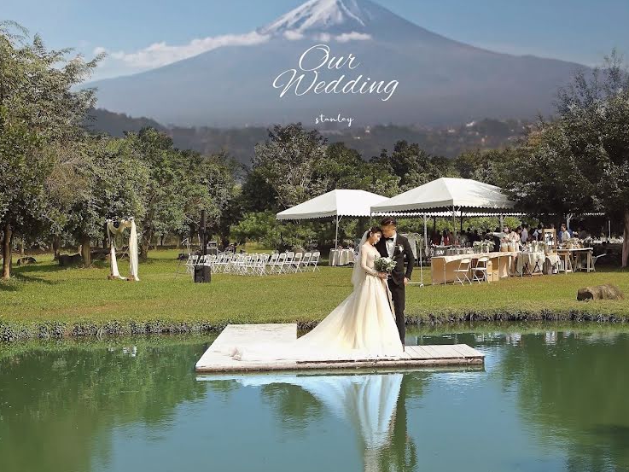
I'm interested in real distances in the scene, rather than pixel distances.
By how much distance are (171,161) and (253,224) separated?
13.3 m

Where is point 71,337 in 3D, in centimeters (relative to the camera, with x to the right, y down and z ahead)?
(-383, 160, 1350)

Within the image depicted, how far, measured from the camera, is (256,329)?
1294 centimetres

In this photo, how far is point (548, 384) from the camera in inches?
366

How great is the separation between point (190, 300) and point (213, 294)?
176cm

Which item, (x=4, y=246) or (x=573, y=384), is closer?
(x=573, y=384)

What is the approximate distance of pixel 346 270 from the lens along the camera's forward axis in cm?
2668

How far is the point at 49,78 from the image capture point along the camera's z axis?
76.8 ft

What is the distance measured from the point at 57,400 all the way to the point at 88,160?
17.6 meters

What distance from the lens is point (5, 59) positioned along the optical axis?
1907cm

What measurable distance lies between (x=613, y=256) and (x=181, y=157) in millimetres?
31304

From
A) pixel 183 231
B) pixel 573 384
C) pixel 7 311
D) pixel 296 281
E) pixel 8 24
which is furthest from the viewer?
pixel 183 231

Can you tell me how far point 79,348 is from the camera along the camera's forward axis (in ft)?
41.6

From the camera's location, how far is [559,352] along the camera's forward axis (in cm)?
1126

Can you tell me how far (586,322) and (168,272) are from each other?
58.4ft

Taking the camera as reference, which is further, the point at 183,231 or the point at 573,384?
the point at 183,231

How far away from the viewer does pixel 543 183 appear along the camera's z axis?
1045 inches

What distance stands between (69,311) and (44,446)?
340 inches

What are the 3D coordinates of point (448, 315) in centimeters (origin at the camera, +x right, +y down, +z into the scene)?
(222, 131, 1403)

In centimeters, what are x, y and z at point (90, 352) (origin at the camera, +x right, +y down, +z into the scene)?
(-320, 168, 1227)

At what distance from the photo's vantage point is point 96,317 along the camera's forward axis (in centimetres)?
1437

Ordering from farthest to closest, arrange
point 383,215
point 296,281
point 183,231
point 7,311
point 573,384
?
point 183,231 → point 383,215 → point 296,281 → point 7,311 → point 573,384

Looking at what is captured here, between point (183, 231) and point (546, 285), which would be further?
point (183, 231)
